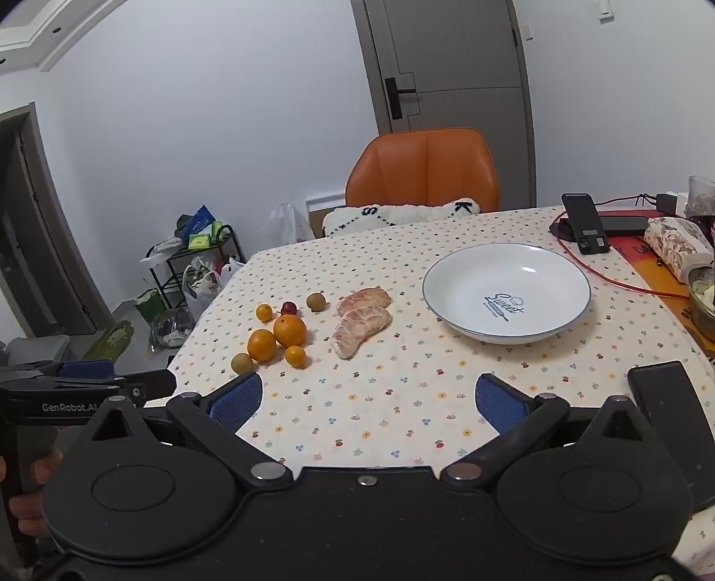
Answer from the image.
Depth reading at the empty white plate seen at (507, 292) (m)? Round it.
0.4m
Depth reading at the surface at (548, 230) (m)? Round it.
0.5m
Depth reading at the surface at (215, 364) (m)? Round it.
0.4m
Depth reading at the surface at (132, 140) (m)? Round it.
1.6m
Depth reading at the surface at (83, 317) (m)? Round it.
2.1m
